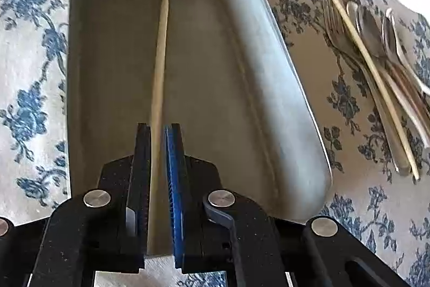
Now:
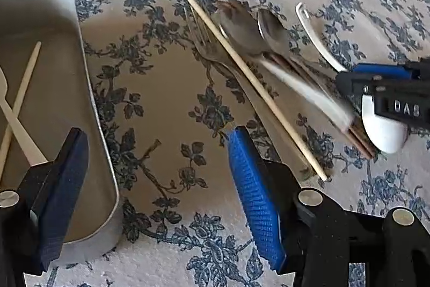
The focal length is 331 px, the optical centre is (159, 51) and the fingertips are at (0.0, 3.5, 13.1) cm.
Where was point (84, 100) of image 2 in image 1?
[238, 66]
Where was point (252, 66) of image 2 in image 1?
[370, 64]
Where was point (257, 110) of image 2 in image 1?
[377, 106]
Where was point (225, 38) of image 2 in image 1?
[358, 33]
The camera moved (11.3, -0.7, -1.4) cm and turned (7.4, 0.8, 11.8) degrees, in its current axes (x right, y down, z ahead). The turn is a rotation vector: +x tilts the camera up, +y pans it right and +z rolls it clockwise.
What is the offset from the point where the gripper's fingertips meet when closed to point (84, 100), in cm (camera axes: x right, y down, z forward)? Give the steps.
Same point in image 1: (238, 66)
Lens distortion: small
Without the rotation = (238, 66) rotated by (-7.4, -0.8, -11.8) degrees = (240, 93)
Disparity in x = 240 − 84 = 156 px
Pixels from centre = 240 − 159 = 81 px
Depth = (focal length × move right − pixels from centre × move ahead) / disparity = (331 × 11.3 − 81 × (-1.4)) / 156 = (3740.3 − (-113.4)) / 156 = 3853.7 / 156 = 24.7 cm
Right of the camera = (x − centre x) × depth / focal length = (84 − 159) × 24.7 / 331 = -5.6 cm
Down from the camera = (y − centre y) × depth / focal length = (100 − 51) × 24.7 / 331 = 3.7 cm
From the fingertips = (right, down, depth) − fingertips = (-5.6, 3.7, 24.7) − (0.0, 3.5, 13.1) = (-5.6, 0.2, 11.6) cm
Would the fingertips close on that exact spot? no
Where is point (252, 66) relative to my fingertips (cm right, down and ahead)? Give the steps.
Same point in image 1: (370, 64)
Lens distortion: too large to triangulate
Depth ≈ 27.5 cm
Right of the camera ≈ 8.0 cm
Down from the camera ≈ 1.3 cm
From the fingertips = (right, down, depth) − fingertips = (8.0, 1.3, 27.5) − (0.0, 3.5, 13.1) = (8.0, -2.2, 14.4) cm
Would the fingertips close on that exact spot? no
